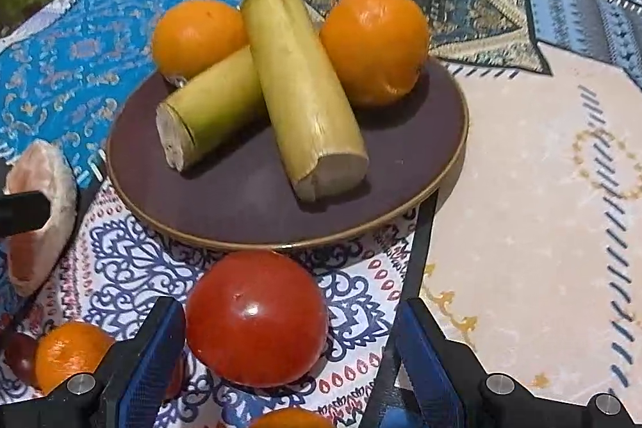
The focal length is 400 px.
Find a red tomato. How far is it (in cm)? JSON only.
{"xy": [258, 317], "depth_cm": 11.5}
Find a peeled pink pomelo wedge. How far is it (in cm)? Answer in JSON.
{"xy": [60, 220], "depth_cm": 18.4}
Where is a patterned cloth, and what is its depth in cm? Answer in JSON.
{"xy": [556, 182], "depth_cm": 17.1}
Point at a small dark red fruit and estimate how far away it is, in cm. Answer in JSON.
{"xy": [21, 355], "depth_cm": 13.9}
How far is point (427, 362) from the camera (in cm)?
8.3
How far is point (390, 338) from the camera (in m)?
0.139
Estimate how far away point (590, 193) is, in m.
0.163
